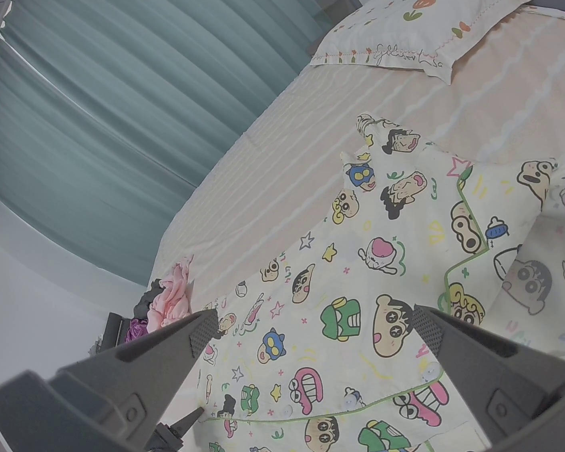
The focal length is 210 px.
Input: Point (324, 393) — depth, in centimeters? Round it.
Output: Point (324, 393) sits about 18 centimeters away.
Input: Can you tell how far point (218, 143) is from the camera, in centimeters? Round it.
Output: Roughly 139 centimeters from the viewpoint.
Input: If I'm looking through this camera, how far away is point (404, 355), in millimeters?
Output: Somewhere near 144 millimeters.
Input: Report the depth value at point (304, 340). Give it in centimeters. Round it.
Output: Maybe 23 centimeters.
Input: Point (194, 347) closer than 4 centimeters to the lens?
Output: No
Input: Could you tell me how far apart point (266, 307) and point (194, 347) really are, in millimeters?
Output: Just about 240 millimeters.
